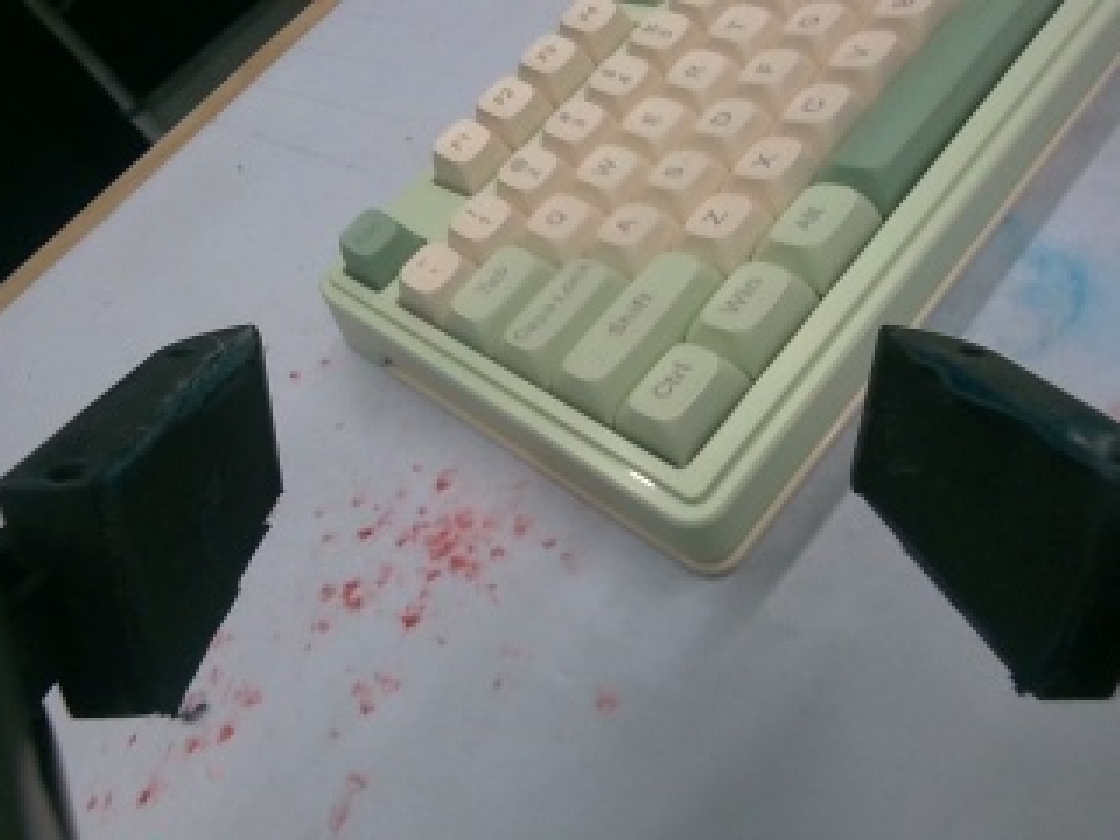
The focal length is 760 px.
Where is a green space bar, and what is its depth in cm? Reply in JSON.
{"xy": [887, 152], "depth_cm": 15.8}
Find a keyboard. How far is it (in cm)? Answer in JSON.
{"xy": [722, 183], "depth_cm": 17.8}
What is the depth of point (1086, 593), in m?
0.069
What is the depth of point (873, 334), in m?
0.151
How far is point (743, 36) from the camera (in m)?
0.198
